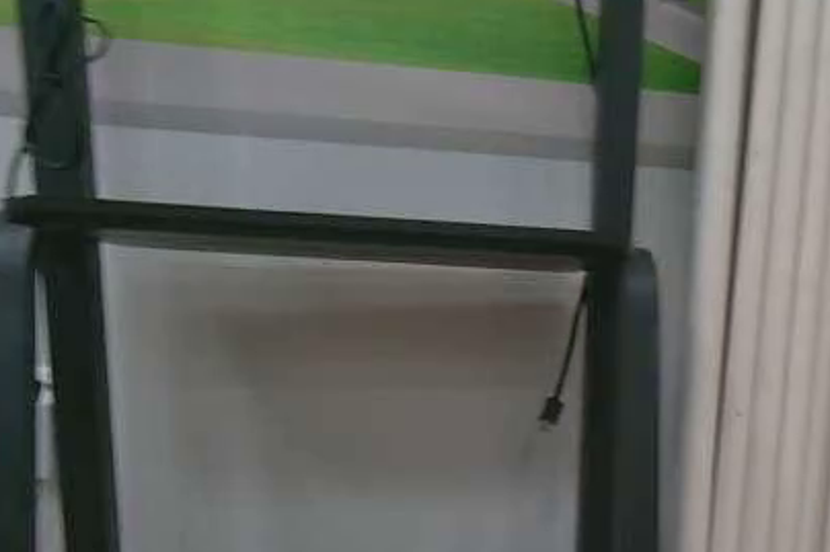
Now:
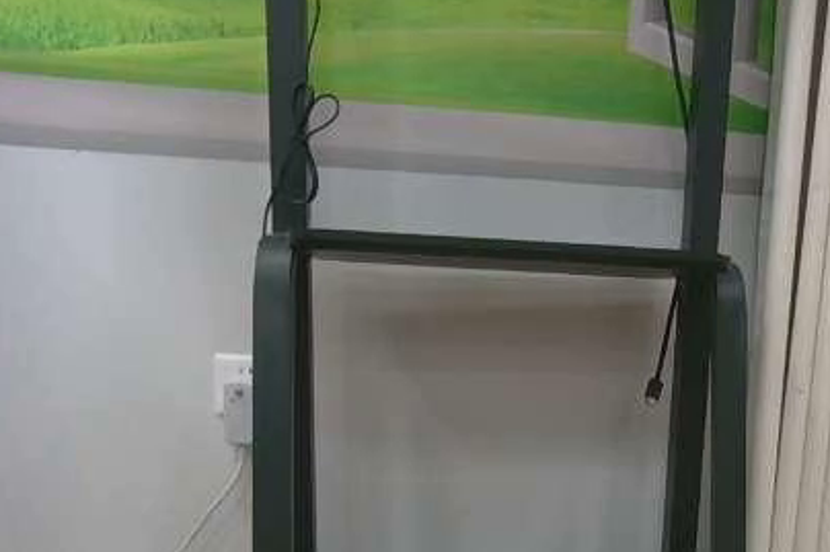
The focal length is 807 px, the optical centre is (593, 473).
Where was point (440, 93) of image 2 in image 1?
[283, 35]
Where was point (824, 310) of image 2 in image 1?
[768, 312]
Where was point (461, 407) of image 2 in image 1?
[322, 431]
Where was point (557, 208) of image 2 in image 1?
[438, 183]
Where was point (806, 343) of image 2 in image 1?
[745, 353]
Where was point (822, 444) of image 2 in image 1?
[767, 479]
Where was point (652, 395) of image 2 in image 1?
[549, 417]
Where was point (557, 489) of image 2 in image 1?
[447, 531]
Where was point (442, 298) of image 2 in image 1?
[294, 296]
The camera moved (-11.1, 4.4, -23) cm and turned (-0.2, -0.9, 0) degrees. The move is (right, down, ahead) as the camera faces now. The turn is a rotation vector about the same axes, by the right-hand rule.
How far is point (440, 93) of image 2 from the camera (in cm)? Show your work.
Same point in image 1: (283, 35)
Lens distortion: small
Corrected for the turn = (283, 35) rotated by (0.2, 0.9, 0) degrees = (297, 34)
Disparity in x = 297 - 440 = -143 px
Pixels from centre = 297 - 593 = -296 px
Depth = (focal length × move right - pixels from centre × move ahead) / disparity = (807 × (-11.1) - (-296) × (-23)) / (-143) = (-8957.7 - 6808) / (-143) = -15765.7 / (-143) = 110.2 cm
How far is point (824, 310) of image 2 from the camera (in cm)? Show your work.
Same point in image 1: (768, 312)
Lens distortion: small
Corrected for the turn = (768, 312) rotated by (0.2, 0.9, 0) degrees = (781, 308)
Disparity in x = 781 - 824 = -43 px
Pixels from centre = 781 - 593 = 188 px
Depth = (focal length × move right - pixels from centre × move ahead) / disparity = (807 × (-11.1) - 188 × (-23)) / (-43) = (-8957.7 - (-4324)) / (-43) = -4633.7 / (-43) = 107.8 cm
